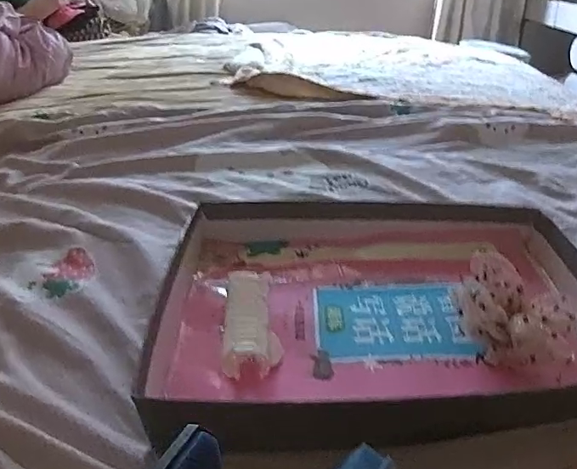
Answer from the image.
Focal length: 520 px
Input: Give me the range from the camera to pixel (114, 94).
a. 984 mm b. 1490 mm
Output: a. 984 mm
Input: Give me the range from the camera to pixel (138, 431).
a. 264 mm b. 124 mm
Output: a. 264 mm
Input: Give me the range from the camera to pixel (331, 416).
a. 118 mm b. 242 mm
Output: b. 242 mm
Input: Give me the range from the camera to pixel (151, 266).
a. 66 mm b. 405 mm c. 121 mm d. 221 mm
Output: b. 405 mm
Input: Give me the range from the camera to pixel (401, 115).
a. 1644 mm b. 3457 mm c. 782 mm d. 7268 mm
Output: c. 782 mm
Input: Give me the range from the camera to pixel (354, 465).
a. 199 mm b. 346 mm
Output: a. 199 mm
